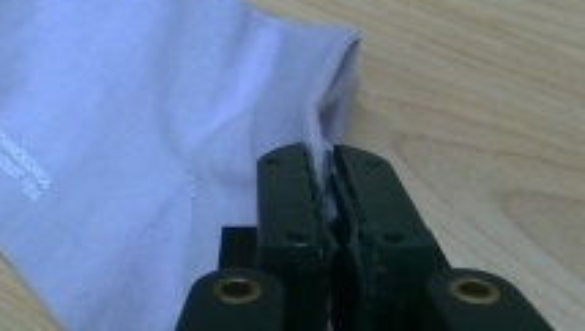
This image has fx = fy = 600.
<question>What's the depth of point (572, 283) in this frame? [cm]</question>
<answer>13.2 centimeters</answer>
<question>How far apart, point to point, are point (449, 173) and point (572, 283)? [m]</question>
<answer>0.036 meters</answer>
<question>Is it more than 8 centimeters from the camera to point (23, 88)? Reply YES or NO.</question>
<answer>YES</answer>
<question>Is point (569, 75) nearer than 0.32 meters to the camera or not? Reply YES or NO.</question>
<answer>YES</answer>
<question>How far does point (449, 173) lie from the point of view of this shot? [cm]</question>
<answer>14.5 centimeters</answer>
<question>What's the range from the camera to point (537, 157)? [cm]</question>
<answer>14.5 centimeters</answer>
